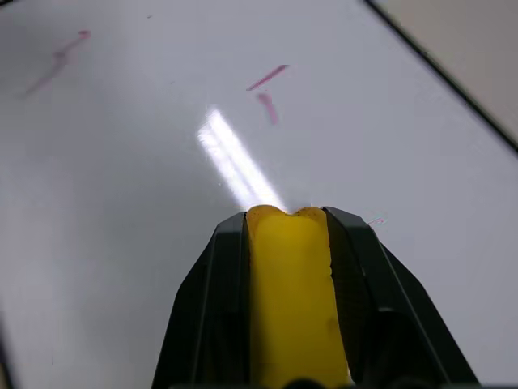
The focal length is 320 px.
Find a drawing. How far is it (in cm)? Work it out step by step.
Position in the image: (60, 56)
Endpoints: (29, 96), (84, 29)
Span in pixels = √((84 - 29)² + (96 - 29)²) = 87 px
Actual span ≈ 4.1 cm
Distance from the camera = focal length × actual span / span in pixels = 320 × 4.1 / 87 = 15.1 cm
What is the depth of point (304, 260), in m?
0.087
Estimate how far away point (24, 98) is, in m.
0.144
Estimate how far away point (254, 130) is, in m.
0.140
